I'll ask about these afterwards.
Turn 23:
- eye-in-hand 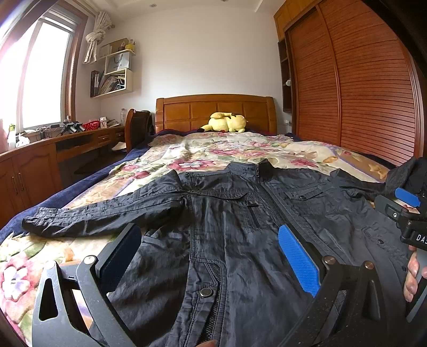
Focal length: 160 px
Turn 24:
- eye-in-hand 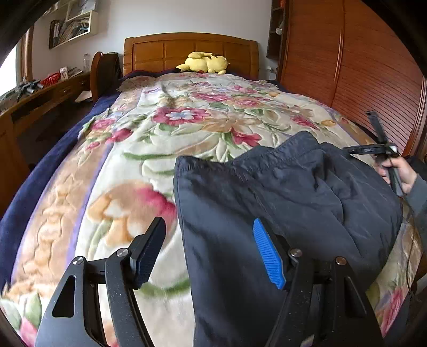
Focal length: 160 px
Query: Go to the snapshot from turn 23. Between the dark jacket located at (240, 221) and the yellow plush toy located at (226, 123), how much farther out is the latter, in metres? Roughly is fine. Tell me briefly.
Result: by 1.3 meters
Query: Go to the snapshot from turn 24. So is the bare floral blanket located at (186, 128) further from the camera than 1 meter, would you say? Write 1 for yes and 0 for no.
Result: 0
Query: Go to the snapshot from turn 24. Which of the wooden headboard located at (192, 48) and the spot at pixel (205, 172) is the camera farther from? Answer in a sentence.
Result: It's the wooden headboard located at (192, 48).
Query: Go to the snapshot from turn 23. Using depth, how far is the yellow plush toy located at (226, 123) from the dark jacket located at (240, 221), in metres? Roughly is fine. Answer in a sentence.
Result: I'd say 1.4 meters.
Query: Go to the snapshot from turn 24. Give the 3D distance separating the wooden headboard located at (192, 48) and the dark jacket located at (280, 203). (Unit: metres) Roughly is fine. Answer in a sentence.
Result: I get 1.7 meters.
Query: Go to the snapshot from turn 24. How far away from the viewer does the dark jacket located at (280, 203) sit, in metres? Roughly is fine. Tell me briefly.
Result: Maybe 0.2 meters.
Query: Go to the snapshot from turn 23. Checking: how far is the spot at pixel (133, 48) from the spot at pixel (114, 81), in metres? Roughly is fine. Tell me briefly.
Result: About 0.5 meters, straight-line.
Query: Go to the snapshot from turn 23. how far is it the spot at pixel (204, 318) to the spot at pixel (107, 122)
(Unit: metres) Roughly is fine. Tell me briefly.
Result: About 2.1 meters apart.
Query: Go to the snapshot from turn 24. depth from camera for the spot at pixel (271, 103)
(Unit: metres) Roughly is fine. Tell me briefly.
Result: 0.8 meters from the camera.
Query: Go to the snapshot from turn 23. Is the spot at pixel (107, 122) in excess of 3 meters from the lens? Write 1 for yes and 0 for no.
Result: 0
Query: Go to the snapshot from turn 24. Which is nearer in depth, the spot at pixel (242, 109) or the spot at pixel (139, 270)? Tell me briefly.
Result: Looks like the spot at pixel (139, 270).
